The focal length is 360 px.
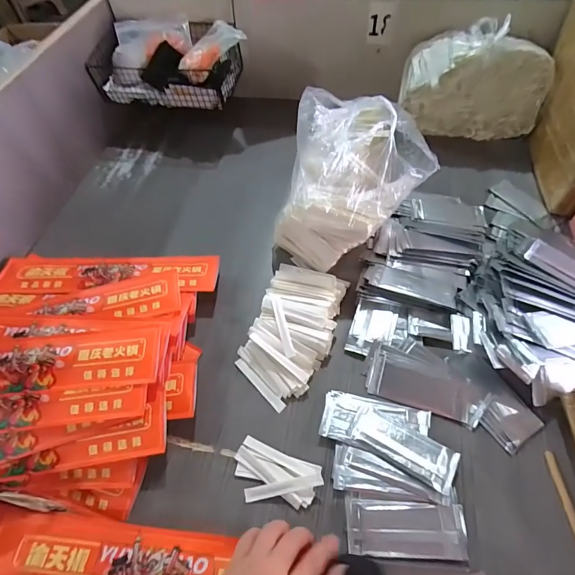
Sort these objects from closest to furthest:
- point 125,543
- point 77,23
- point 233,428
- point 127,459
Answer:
1. point 125,543
2. point 127,459
3. point 233,428
4. point 77,23

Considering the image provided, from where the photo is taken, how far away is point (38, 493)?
1.400 ft

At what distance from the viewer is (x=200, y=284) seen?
53.1 cm

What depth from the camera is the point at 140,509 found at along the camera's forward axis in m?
0.410

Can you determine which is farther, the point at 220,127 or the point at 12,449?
the point at 220,127

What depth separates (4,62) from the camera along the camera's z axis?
726 mm

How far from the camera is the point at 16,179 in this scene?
1.935ft

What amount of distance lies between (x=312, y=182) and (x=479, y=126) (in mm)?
462

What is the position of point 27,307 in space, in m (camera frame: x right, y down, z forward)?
(-0.369, 0.029, 0.510)

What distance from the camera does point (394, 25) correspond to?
67.4 centimetres

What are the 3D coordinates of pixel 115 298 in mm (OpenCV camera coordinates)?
(-240, 15, 502)

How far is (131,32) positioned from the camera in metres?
0.698

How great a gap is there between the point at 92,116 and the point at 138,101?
0.098 metres

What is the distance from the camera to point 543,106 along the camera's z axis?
0.650m

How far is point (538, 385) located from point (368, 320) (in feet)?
0.708

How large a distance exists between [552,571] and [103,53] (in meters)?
1.054

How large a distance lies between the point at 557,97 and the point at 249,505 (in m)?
0.781

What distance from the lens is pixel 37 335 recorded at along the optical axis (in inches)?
18.45

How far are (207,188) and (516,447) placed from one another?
24.63 inches

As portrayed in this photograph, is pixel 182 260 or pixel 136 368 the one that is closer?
pixel 136 368

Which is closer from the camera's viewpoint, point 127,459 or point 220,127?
point 127,459

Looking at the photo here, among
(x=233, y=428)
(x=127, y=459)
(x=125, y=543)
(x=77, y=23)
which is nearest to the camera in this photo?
(x=125, y=543)

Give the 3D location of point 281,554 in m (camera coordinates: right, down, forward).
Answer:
(-0.006, 0.247, 0.333)
